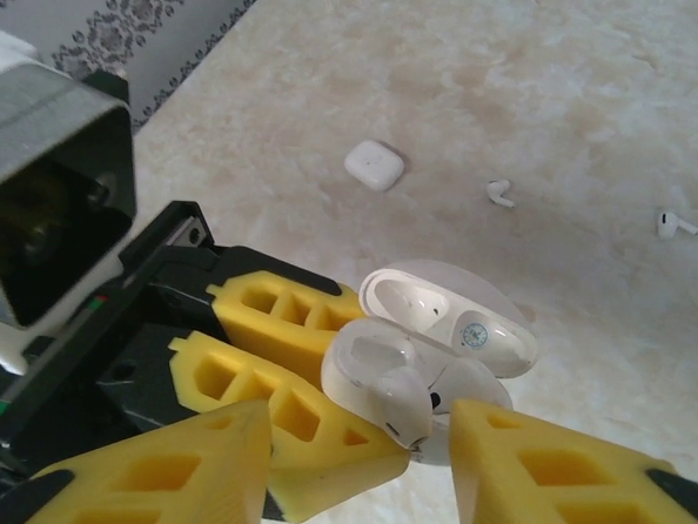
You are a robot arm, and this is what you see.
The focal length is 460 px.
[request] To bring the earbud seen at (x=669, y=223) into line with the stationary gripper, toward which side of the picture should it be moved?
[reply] Left.
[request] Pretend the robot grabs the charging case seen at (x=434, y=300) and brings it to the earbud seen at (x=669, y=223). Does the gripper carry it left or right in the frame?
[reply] Right.
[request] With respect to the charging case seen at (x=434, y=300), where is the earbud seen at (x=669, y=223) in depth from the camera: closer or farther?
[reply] Farther.
